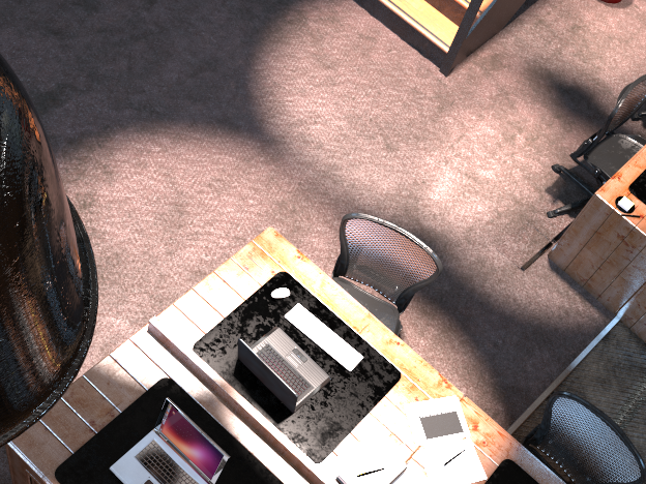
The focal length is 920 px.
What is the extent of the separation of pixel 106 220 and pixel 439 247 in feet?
7.04

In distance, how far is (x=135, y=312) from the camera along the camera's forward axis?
5.34 metres

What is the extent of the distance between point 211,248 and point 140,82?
140 cm

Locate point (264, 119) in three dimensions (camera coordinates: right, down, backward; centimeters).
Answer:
(-40, -85, -636)

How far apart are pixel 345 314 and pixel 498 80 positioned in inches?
122

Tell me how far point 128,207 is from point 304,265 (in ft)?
4.69

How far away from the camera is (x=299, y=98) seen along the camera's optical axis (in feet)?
21.4

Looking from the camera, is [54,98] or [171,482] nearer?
[171,482]

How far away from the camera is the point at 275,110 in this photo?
6.43 metres

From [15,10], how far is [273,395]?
3.60m

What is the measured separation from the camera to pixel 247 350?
13.9 feet

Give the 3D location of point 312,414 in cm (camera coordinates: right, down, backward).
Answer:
(-5, 83, -442)

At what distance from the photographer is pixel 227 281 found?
4.73m

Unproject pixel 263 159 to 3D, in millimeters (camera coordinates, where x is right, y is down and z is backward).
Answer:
(-396, -550, -6162)

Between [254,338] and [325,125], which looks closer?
[254,338]

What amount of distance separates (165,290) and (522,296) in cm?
231

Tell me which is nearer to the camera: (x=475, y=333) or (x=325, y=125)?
(x=475, y=333)

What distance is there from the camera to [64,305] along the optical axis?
0.93m

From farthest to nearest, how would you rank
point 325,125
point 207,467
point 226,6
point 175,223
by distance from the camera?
point 226,6, point 325,125, point 175,223, point 207,467

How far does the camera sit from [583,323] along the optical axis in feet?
19.6

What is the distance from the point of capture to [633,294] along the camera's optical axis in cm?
587

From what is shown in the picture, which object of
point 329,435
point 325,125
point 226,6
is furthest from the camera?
point 226,6

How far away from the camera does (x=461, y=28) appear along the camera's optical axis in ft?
21.7
